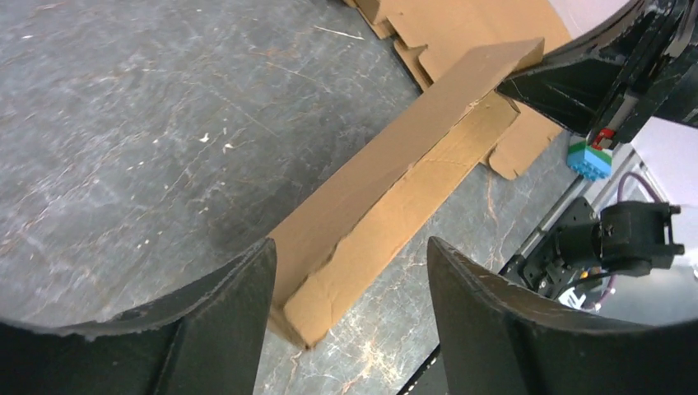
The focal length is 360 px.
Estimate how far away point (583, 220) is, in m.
0.57
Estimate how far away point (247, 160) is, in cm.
38.7
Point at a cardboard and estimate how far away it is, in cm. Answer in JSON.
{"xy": [345, 232], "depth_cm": 21.3}
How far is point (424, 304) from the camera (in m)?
0.43
